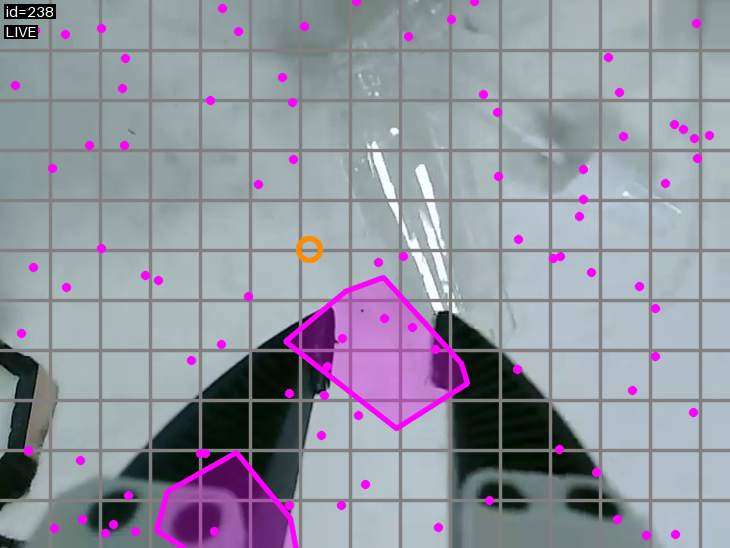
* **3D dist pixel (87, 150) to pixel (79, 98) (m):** 0.017
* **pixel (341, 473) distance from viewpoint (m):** 0.236
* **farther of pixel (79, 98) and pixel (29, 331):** pixel (29, 331)
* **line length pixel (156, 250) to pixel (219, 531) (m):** 0.144
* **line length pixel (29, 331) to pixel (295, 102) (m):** 0.139
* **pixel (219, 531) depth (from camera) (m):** 0.068
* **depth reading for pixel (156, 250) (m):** 0.192
